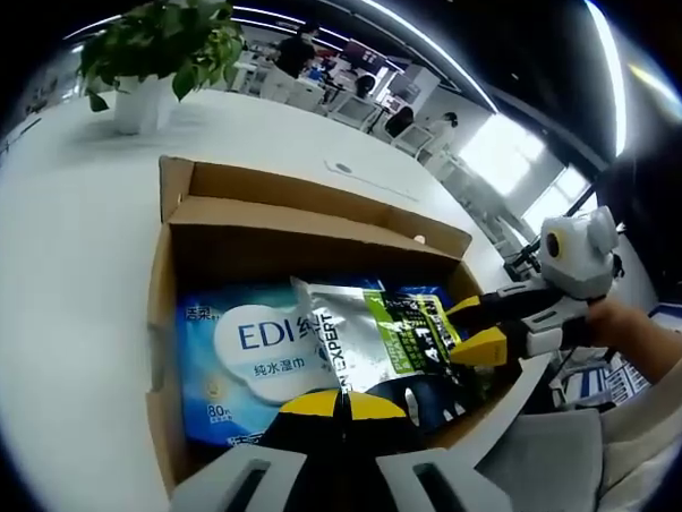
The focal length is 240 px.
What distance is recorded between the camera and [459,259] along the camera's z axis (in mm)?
258

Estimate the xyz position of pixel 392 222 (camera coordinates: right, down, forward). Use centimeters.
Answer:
(8.1, -5.4, 37.2)

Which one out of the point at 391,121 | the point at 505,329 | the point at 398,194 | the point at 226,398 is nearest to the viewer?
the point at 226,398

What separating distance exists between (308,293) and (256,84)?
3017mm

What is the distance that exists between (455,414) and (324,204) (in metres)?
0.284

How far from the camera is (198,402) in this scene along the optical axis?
0.096 metres

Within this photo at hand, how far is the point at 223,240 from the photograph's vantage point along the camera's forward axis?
133 millimetres

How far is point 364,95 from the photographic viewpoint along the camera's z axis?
81.48 inches

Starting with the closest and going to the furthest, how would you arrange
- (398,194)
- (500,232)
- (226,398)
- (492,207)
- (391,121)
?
(226,398) → (398,194) → (500,232) → (391,121) → (492,207)

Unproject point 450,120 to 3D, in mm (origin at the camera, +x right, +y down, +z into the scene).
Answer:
(1550, -2008, 2800)

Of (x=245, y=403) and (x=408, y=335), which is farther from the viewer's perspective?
(x=408, y=335)

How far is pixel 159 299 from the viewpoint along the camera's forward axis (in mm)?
83

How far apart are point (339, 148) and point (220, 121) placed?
0.341 metres

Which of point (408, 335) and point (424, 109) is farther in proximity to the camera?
point (424, 109)

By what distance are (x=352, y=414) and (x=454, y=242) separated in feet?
0.851

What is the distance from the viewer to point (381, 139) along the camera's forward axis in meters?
2.953

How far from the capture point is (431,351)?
0.167m

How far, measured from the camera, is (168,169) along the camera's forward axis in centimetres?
10.6

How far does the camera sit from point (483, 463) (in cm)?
17.7

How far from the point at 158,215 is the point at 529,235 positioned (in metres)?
4.797

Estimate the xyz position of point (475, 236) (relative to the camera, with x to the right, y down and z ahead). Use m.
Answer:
(0.471, -0.080, 0.747)

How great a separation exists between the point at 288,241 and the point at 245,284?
0.048 metres

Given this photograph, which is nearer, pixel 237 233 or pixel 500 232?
pixel 237 233
